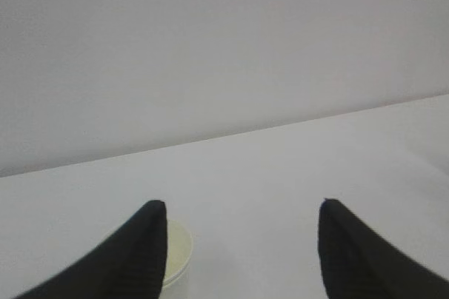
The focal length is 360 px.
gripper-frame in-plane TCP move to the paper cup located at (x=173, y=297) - 1.8 inches to the left / 4.8 inches down.
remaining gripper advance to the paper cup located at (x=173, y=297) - 3.6 inches.
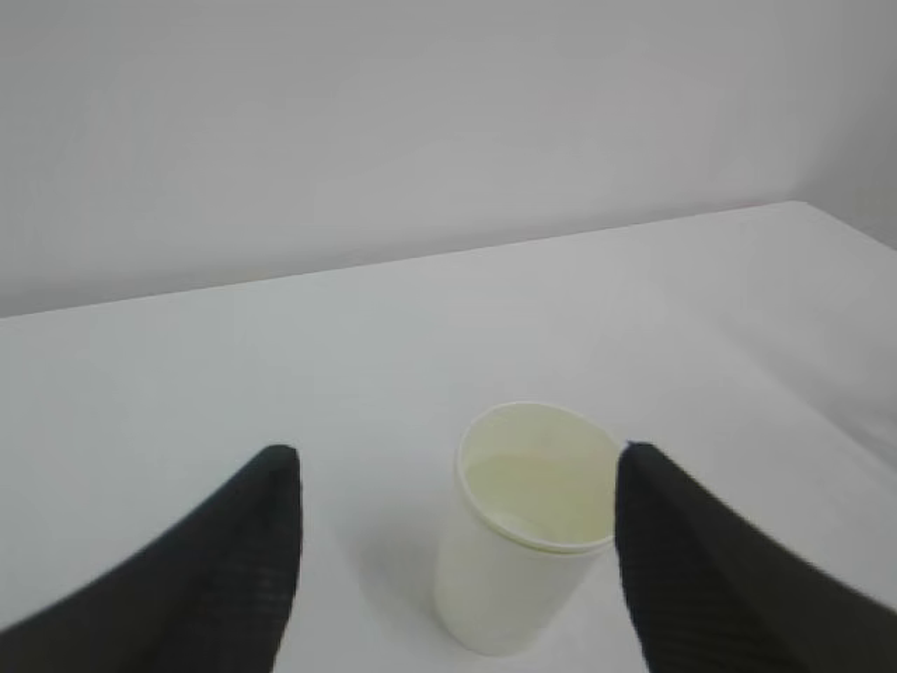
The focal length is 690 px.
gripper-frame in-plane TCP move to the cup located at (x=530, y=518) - 1.4 inches to the right / 5.2 inches down.
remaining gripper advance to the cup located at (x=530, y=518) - 6.6 inches.
